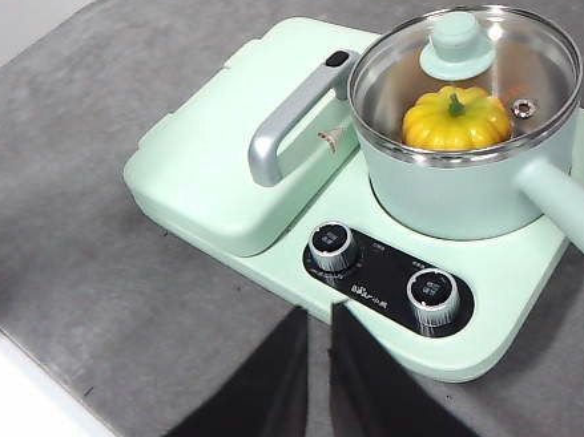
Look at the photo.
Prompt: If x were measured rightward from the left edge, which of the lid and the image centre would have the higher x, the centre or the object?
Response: the object

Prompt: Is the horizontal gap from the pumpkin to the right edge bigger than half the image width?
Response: no

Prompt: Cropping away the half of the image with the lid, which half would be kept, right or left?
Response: left

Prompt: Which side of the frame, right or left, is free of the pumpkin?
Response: left

